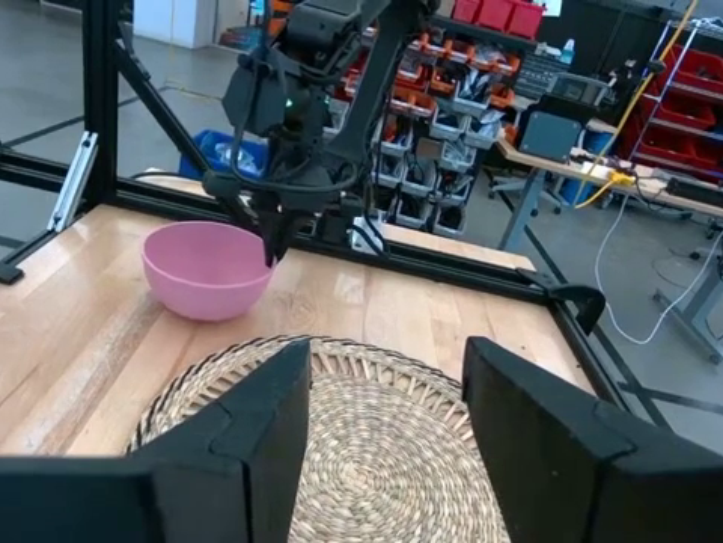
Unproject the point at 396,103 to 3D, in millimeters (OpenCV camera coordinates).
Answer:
(155, -751, 2189)

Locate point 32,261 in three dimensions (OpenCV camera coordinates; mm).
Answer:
(-395, -12, 560)

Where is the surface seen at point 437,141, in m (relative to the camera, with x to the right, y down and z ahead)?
(0.345, -0.597, 2.255)

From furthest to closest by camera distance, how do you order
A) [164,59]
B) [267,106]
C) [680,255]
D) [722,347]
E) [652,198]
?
[164,59]
[680,255]
[722,347]
[652,198]
[267,106]

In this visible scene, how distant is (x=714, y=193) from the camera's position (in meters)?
2.32

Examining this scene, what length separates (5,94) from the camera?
316.0 centimetres

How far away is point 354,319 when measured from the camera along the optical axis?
0.63m

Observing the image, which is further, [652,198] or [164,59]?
[164,59]

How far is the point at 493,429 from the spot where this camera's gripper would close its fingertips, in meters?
0.03

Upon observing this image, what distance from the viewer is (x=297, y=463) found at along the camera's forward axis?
0.09m

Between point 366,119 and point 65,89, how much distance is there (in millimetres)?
3852

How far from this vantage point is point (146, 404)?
0.43 m

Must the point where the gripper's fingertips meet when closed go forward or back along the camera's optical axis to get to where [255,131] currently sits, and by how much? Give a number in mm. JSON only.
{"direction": "forward", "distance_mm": 338}

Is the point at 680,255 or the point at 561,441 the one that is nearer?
the point at 561,441

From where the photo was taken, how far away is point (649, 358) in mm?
2484

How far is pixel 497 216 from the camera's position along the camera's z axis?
3.49m

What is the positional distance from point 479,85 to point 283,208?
1.86 m

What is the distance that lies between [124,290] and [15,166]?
0.35 m

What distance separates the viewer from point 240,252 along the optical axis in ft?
1.99

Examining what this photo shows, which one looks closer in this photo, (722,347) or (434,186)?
(434,186)

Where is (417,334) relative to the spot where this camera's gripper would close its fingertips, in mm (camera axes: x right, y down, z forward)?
(67, 62, 525)

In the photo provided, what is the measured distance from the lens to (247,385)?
7.9cm

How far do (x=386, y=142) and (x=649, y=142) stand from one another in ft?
8.39

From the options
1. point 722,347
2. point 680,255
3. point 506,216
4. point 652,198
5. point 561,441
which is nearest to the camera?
point 561,441

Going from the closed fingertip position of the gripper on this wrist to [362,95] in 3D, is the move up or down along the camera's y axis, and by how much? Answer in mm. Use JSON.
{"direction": "up", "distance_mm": 252}

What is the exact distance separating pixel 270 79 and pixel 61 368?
0.33 m

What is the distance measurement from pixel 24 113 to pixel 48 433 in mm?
3408
